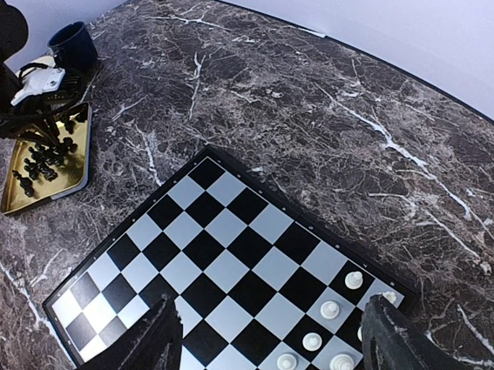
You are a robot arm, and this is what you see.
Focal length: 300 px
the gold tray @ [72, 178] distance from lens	0.36 m
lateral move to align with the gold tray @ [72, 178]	left by 0.28 m
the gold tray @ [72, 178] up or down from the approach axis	down
